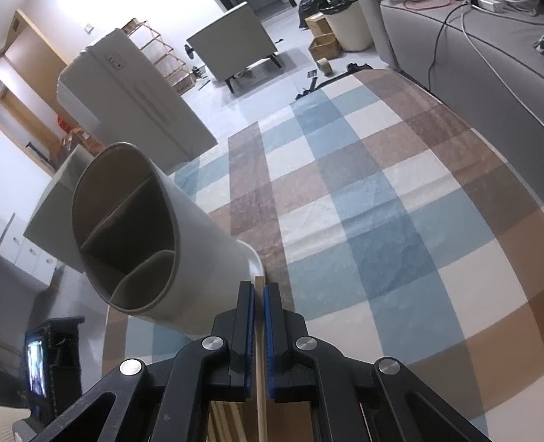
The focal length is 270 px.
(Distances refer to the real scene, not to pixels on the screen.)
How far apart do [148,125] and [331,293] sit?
2.917 feet

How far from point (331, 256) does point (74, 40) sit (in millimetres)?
3233

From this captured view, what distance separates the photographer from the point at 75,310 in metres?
1.108

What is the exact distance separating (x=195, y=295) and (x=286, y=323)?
111 mm

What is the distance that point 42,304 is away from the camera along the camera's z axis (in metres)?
1.428

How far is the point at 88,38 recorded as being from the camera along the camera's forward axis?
5.808ft

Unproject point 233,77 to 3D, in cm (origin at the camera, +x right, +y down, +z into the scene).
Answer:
(-25.9, -100.8, 166.3)

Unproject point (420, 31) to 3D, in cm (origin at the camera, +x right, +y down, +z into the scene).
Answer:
(41.3, -51.5, 50.8)

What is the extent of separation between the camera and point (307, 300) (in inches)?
9.01

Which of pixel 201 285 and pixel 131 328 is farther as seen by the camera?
pixel 131 328

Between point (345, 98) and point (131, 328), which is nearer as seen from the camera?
point (131, 328)

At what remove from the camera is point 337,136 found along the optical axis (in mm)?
331

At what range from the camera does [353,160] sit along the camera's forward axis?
0.969ft

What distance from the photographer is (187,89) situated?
225.8cm

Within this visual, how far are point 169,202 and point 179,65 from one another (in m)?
2.701

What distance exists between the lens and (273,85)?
1.358 metres

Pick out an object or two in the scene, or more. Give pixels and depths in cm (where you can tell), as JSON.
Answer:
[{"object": "white appliance", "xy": [132, 102], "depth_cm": 76.7}, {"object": "grey sofa", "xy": [512, 63]}]
